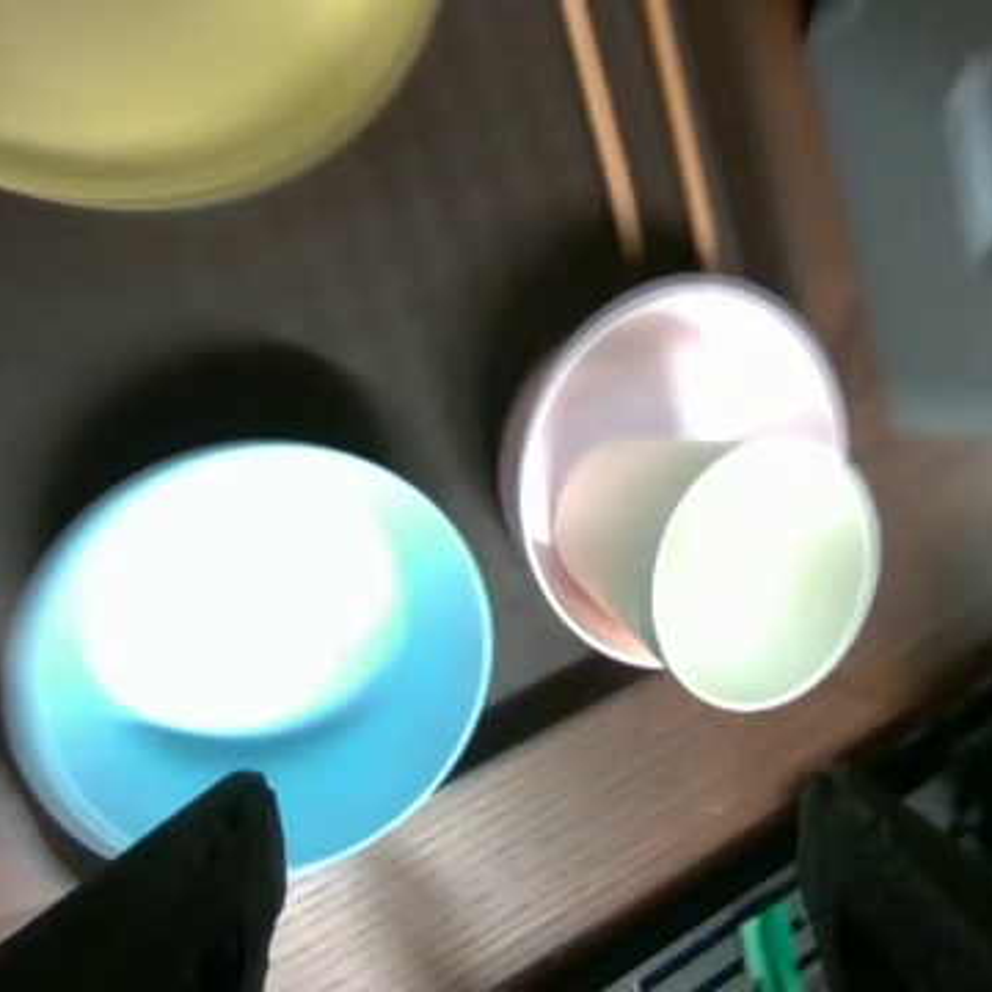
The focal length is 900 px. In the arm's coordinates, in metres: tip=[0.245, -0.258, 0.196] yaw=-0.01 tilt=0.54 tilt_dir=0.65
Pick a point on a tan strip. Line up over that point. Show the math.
Tan strip: at (613, 163)
Where the gripper would land: (248, 528)
Gap right in the picture ≈ 0.119 m
Gap up in the picture ≈ 0.117 m
Picture right, in the arm's axes = (cos(yaw), sin(yaw)) = (cos(-0.01), sin(-0.01)) = (1.000, -0.010)
Picture up, in the arm's axes = (-sin(yaw), cos(yaw)) = (0.010, 1.000)
Move = gap right × picture right + gap up × picture up = 0.119 × (1.000, -0.010) + 0.117 × (0.010, 1.000) = (0.120, 0.116) m
Goal = tip + move = (0.245, -0.258) + (0.120, 0.116) = (0.365, -0.142) m
Length of the move = √(0.120² + 0.116²) = 0.167 m
Already lined up (within 0.02 m)? 0.167 ≥ 0.02, so no
